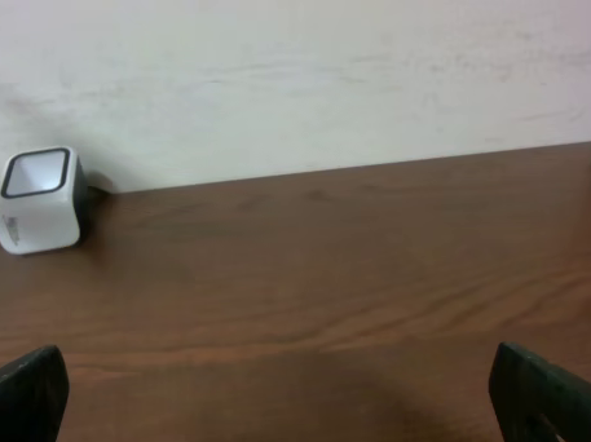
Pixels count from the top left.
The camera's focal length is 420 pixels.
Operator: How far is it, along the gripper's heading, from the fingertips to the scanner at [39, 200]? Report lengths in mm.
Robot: 348
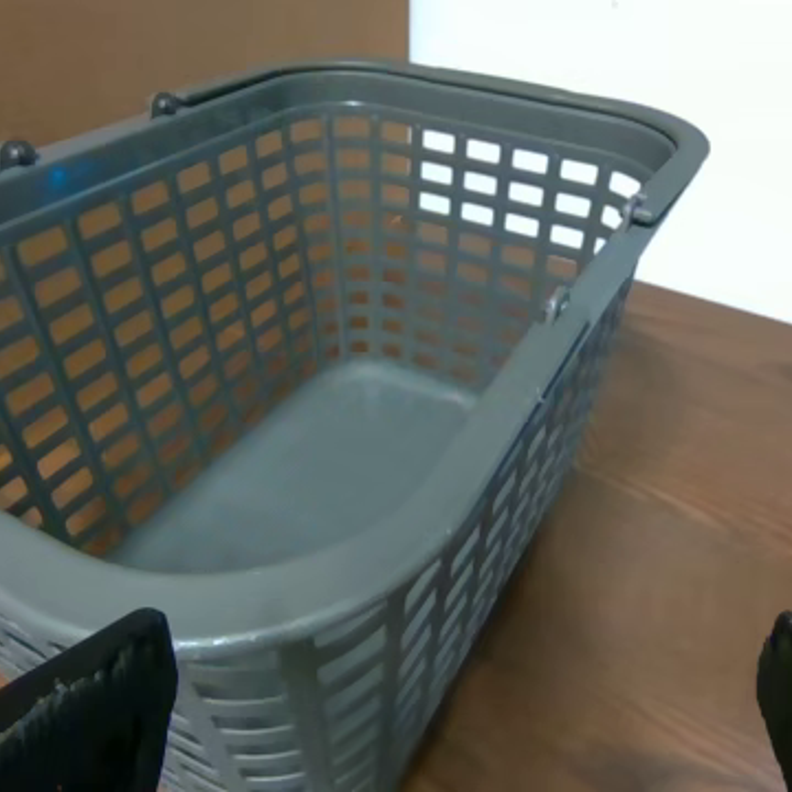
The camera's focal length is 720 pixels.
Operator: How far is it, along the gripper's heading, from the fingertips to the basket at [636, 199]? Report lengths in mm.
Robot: 266
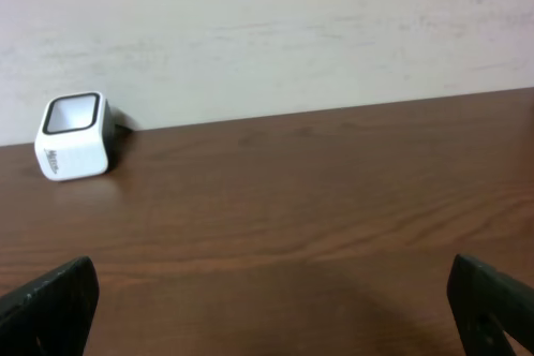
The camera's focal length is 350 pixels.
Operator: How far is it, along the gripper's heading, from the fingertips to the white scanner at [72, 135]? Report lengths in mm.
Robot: 348
